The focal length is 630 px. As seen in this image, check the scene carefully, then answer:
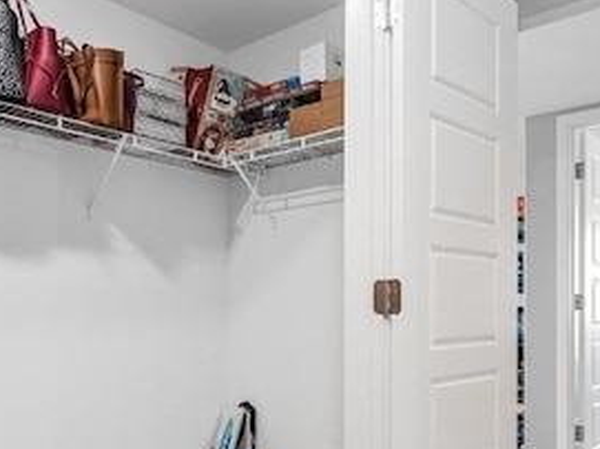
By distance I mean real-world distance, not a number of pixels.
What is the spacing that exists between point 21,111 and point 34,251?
0.57 metres

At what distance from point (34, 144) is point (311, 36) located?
1370 millimetres

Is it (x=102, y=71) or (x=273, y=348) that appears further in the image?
(x=273, y=348)

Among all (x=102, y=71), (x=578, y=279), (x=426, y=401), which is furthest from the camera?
(x=578, y=279)

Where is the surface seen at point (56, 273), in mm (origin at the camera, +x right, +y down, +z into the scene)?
(-998, 214, 2617)

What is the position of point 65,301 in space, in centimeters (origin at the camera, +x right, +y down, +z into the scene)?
(-97, 34, 263)

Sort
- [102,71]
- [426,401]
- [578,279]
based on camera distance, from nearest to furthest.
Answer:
[426,401] → [102,71] → [578,279]

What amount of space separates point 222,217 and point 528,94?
5.88 ft

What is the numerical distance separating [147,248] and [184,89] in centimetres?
74

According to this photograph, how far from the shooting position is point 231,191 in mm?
3354

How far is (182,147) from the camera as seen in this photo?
2.77 m

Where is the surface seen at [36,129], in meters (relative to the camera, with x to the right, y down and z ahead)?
(-1.02, -0.35, 2.56)

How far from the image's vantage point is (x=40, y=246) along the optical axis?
2578mm

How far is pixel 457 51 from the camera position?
6.22ft

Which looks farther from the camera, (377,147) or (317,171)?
(317,171)

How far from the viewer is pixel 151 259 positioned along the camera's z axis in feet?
9.75

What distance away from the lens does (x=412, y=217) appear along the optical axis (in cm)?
165

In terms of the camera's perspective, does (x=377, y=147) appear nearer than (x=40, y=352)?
Yes

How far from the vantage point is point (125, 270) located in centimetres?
286

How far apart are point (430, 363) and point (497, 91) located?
932mm

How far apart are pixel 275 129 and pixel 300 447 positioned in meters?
1.50

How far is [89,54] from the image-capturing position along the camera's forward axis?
8.02ft

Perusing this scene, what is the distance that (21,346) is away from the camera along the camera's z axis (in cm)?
247
